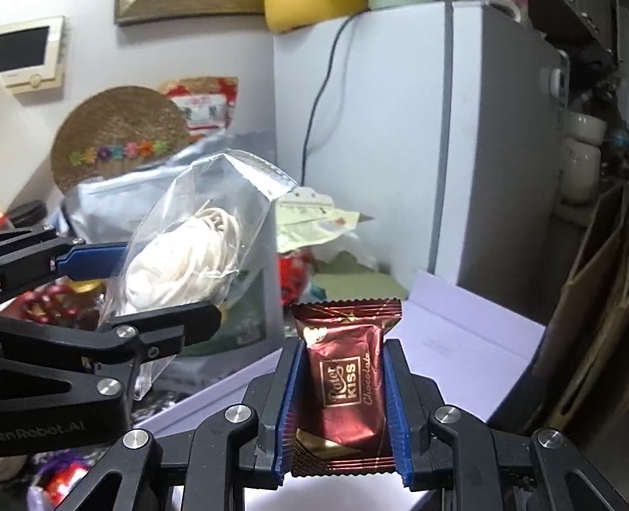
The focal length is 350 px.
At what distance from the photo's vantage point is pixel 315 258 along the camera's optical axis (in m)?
0.520

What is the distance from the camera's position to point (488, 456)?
0.058 metres

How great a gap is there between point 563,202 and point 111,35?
1.300 m

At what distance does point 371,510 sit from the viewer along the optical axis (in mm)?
249

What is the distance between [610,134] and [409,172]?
2002 mm

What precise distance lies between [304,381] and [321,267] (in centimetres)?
40.5

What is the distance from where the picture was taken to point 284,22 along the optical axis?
56.5 centimetres

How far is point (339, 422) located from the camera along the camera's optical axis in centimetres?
10.0

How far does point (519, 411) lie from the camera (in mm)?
329

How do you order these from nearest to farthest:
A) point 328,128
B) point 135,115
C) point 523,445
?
point 523,445 → point 135,115 → point 328,128

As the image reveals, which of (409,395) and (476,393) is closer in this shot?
(409,395)

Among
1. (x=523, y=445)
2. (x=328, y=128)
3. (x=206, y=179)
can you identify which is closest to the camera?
(x=523, y=445)

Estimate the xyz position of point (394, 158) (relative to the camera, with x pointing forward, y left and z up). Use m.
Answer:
(0.500, -0.120, 0.148)

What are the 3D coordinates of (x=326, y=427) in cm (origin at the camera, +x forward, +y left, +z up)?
(10.0, -0.3, -5.5)

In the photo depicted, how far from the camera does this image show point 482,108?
0.361 meters

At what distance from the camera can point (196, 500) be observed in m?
0.051

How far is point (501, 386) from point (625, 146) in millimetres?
2024

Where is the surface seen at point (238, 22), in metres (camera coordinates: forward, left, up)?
(0.656, 0.189, 0.540)

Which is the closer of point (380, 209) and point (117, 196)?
point (117, 196)

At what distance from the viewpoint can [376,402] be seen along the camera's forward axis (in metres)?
0.100

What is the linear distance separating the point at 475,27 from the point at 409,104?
0.152 metres

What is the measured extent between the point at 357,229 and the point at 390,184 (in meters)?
0.125

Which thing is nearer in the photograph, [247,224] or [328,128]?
[247,224]
